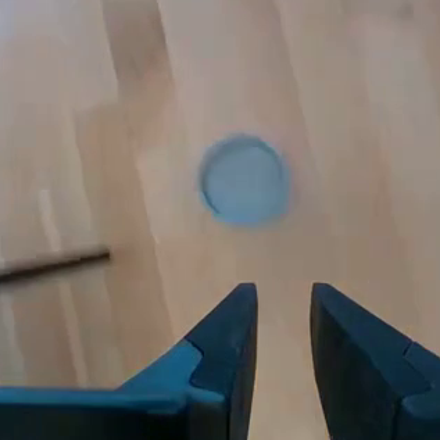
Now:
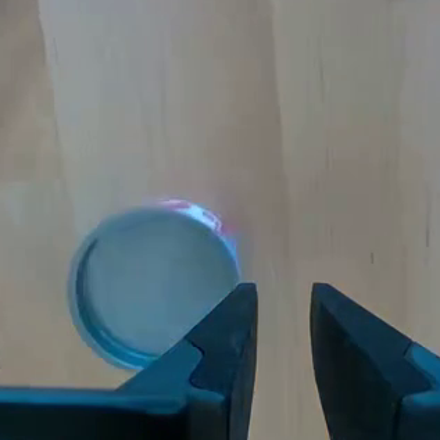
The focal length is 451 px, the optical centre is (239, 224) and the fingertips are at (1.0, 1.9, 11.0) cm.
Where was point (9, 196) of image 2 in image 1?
[159, 153]
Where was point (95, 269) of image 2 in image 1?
[211, 178]
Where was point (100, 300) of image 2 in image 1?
[215, 194]
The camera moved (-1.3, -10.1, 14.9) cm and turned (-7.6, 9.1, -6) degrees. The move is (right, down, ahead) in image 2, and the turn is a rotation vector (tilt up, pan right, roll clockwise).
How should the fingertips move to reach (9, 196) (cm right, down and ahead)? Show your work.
Same point in image 1: (159, 153)
Lens distortion: small
Without the rotation = (159, 153) rotated by (7.6, -9.1, 6) degrees = (90, 73)
Parallax in y = 73 - 196 = -123 px
Pixels from centre = 73 - 224 = -151 px
Depth = (focal length * move down - pixels from centre * move ahead) / parallax = (451 * (-10.1) - (-151) * 14.9) / (-123) = (-4555.1 - (-2249.9)) / (-123) = -2305.2 / (-123) = 18.7 cm
Right of the camera = (x - centre x) * depth / focal length = (9 - 239) * 18.7 / 451 = -9.5 cm
Down from the camera = (y - centre y) * depth / focal length = (196 - 224) * 18.7 / 451 = -1.2 cm
Offset = (right, down, depth) - fingertips = (-9.5, -1.2, 18.7) - (1.0, 1.9, 11.0) = (-10.5, -3.1, 7.7) cm
If I closed now, would that point be between the fingertips? no
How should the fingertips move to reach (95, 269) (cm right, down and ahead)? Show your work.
Same point in image 1: (211, 178)
Lens distortion: small
Without the rotation = (211, 178) rotated by (7.6, -9.1, 6) degrees = (145, 108)
Parallax in y = 108 - 269 = -161 px
Pixels from centre = 108 - 224 = -116 px
Depth = (focal length * move down - pixels from centre * move ahead) / parallax = (451 * (-10.1) - (-116) * 14.9) / (-161) = (-4555.1 - (-1728.4)) / (-161) = -2826.7 / (-161) = 17.6 cm
Right of the camera = (x - centre x) * depth / focal length = (95 - 239) * 17.6 / 451 = -5.6 cm
Down from the camera = (y - centre y) * depth / focal length = (269 - 224) * 17.6 / 451 = 1.8 cm
Offset = (right, down, depth) - fingertips = (-5.6, 1.8, 17.6) - (1.0, 1.9, 11.0) = (-6.6, -0.1, 6.6) cm
If I closed now, would that point be between the fingertips? no
